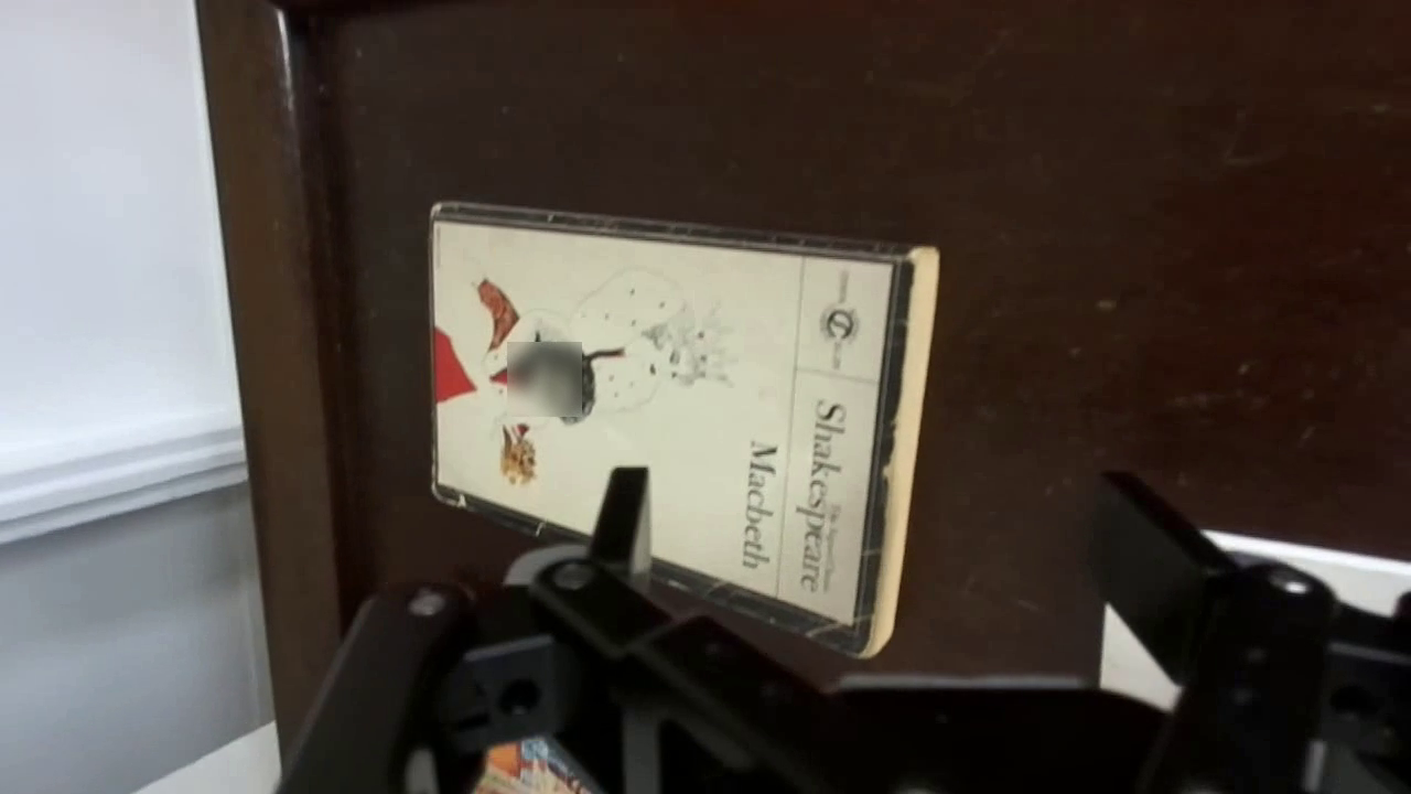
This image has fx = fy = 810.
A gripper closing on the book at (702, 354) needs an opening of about 11.0 cm.
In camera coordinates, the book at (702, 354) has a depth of 23.8 cm.
